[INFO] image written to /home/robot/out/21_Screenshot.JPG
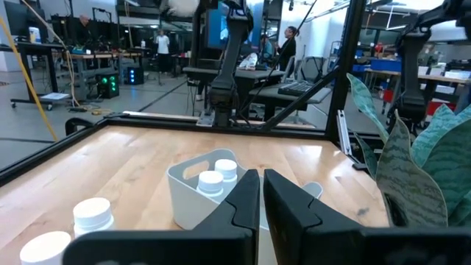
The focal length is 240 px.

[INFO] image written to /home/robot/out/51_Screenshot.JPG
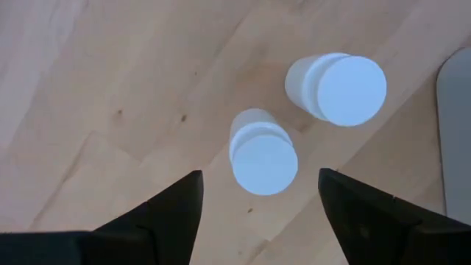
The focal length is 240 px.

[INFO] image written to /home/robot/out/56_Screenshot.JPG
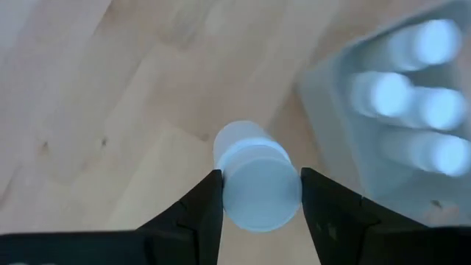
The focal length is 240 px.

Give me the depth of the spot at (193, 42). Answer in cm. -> ~22.9 cm
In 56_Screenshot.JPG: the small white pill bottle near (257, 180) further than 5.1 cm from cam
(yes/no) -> Yes
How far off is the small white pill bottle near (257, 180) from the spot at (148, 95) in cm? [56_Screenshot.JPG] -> ~16.8 cm
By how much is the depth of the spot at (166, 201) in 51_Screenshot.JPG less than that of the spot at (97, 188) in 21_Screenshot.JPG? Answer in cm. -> 35.5 cm
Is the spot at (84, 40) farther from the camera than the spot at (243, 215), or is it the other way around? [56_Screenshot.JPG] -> The spot at (84, 40)
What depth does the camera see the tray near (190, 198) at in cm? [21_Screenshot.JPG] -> ~31.0 cm
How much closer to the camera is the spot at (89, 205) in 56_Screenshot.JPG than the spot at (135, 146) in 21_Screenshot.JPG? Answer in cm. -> 39.2 cm
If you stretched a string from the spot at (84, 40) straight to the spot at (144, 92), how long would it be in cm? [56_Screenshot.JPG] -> ~6.8 cm
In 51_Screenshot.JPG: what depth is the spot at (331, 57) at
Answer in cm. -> ~12.6 cm
